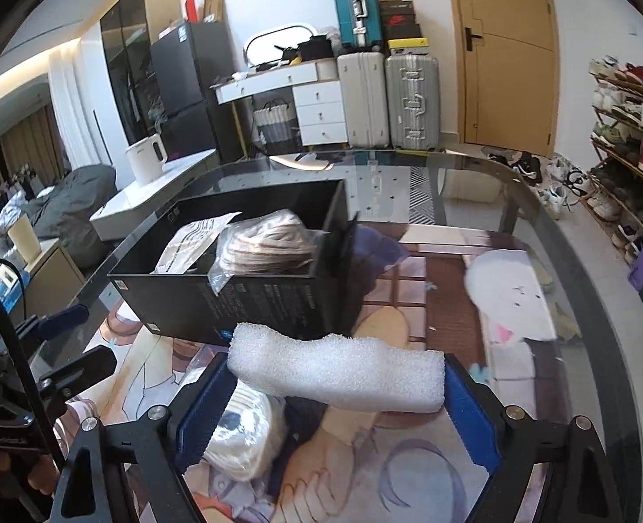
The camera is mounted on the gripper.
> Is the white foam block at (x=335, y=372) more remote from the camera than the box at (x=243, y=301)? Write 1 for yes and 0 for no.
0
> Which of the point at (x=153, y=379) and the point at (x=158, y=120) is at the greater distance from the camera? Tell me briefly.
The point at (x=158, y=120) is farther.
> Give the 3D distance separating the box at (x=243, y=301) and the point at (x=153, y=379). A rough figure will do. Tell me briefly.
My estimate is 12 centimeters.
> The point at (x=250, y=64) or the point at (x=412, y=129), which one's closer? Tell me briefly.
The point at (x=412, y=129) is the nearer one.
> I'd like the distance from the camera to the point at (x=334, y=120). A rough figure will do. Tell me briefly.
I'd say 175 centimeters.
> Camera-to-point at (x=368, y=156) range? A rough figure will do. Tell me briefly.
It's 50 centimeters away.
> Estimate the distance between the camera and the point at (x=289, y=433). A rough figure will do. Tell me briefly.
13 centimeters.
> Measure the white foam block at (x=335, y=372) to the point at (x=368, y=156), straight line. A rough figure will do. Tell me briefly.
Around 49 centimeters.
